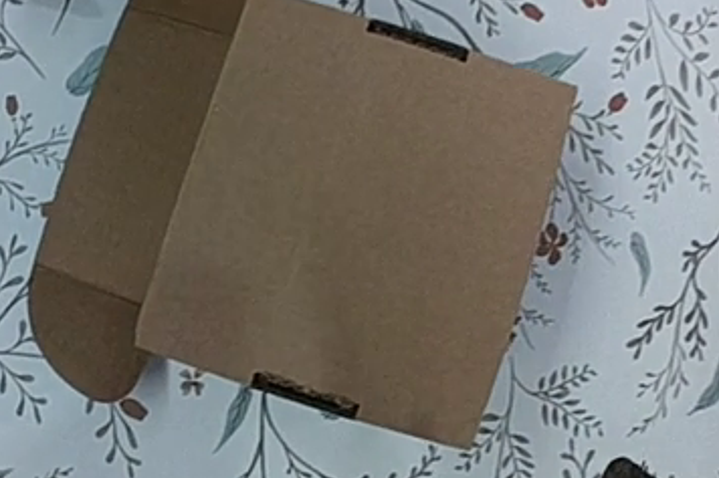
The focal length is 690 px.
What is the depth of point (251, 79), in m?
0.195
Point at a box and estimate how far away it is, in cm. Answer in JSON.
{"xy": [297, 210], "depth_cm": 18.9}
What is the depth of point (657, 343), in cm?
23.7
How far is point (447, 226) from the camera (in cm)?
18.7
